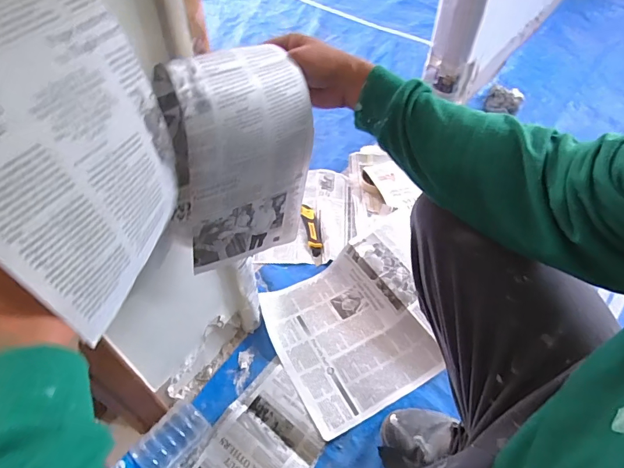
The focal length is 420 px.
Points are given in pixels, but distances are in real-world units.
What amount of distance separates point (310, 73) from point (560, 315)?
36.9cm

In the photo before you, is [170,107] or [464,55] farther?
[464,55]

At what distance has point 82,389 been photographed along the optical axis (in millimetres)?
250

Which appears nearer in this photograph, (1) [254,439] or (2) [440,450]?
(2) [440,450]

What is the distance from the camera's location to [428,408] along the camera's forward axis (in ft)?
2.526

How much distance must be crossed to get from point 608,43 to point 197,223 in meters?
1.764

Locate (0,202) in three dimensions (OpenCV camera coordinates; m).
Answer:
(-0.180, -0.018, 0.242)

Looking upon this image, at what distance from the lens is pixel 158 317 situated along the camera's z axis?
64.2 cm

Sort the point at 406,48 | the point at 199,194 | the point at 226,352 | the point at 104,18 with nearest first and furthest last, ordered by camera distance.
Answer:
1. the point at 104,18
2. the point at 199,194
3. the point at 226,352
4. the point at 406,48

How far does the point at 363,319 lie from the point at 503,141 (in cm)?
55.9

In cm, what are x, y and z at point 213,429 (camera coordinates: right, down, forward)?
(-17.2, 34.4, 73.6)

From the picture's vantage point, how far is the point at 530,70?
1481mm

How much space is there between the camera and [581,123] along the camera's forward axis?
4.259 feet

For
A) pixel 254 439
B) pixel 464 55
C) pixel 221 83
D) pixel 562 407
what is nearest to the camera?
pixel 562 407

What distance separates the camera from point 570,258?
0.352m

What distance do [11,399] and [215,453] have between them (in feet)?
1.901

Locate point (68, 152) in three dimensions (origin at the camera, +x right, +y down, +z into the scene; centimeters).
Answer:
(-15.6, -5.2, 26.8)

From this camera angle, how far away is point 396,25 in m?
1.729

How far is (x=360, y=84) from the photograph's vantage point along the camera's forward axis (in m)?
0.488

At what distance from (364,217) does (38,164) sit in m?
0.853

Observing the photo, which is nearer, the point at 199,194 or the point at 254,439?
the point at 199,194

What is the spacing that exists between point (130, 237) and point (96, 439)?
0.141 metres

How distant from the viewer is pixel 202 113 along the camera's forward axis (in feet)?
1.258
